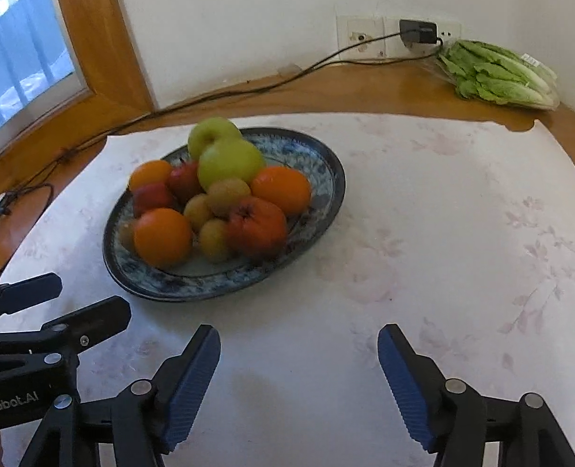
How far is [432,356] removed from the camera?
115 millimetres

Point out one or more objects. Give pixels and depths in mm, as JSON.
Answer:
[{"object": "plugged charger", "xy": [417, 31], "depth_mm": 357}, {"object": "blue patterned plate", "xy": [323, 201], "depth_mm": 180}]

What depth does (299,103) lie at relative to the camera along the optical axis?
0.347 m

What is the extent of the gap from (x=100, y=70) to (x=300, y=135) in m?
0.394

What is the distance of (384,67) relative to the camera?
1.373 feet

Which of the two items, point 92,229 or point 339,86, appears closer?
point 92,229

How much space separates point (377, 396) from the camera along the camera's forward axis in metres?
0.108

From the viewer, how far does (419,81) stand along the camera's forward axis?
364 mm

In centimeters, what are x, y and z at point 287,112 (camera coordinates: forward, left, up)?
(33.2, 0.1, 14.7)

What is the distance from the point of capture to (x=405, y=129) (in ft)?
0.841

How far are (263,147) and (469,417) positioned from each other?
234 millimetres

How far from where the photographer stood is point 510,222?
157 mm

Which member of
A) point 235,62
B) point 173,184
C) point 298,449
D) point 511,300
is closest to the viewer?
point 298,449

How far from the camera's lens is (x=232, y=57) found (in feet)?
1.381

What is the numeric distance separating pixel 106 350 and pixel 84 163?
35.4cm

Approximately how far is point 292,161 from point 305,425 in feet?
0.596

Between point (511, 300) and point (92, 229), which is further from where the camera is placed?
point (92, 229)

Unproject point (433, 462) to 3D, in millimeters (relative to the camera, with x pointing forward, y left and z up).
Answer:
(81, -60, -94)
